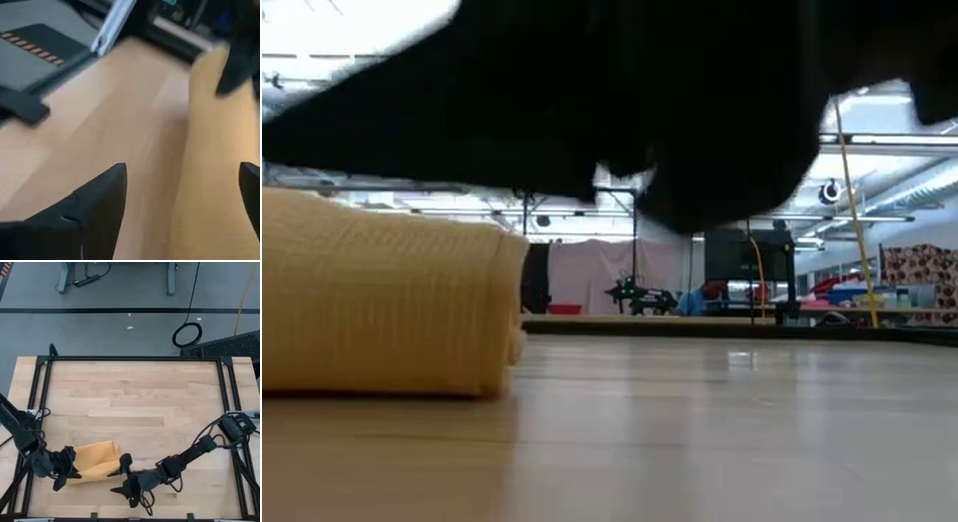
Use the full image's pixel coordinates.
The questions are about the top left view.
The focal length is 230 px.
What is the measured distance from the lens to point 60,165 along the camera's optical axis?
0.178 m

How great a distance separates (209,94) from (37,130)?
14.2 cm

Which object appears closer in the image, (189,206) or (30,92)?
(189,206)

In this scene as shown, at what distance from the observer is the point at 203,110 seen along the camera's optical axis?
184mm

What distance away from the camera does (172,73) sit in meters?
0.358

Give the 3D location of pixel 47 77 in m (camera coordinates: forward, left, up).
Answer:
(0.246, 0.081, 0.052)

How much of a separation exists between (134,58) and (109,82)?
90 mm

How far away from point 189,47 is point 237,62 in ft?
0.806

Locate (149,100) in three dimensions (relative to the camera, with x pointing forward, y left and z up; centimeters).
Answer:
(28.2, -2.5, 3.6)

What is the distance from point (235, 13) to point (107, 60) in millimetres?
171

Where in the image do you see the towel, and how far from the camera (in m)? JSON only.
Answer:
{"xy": [224, 151], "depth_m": 0.156}

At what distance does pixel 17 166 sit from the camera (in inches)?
6.61

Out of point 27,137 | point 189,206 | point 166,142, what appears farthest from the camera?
point 166,142

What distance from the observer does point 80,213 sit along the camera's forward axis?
6.2 centimetres

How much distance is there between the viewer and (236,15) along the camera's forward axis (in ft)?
0.641

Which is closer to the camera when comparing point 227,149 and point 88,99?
point 227,149

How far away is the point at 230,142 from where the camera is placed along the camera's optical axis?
0.159 meters

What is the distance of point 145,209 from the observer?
17.3 centimetres
